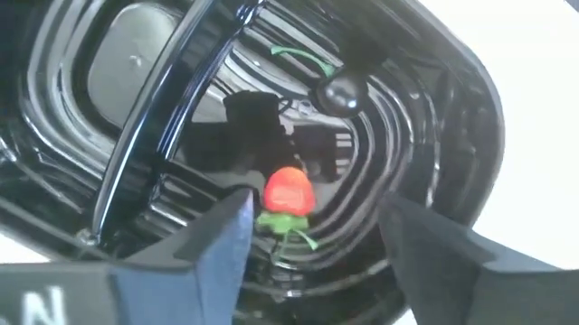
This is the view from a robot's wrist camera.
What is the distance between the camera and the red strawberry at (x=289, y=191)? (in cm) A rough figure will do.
15 cm or so.
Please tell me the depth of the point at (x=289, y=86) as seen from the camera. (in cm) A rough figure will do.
Looks like 15 cm.
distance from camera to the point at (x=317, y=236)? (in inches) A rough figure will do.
I'd say 7 in.
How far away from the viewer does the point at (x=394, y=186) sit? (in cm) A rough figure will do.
It's roughly 16 cm from the lens.
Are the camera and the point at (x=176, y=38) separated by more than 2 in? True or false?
True.
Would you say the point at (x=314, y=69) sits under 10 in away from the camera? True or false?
True.
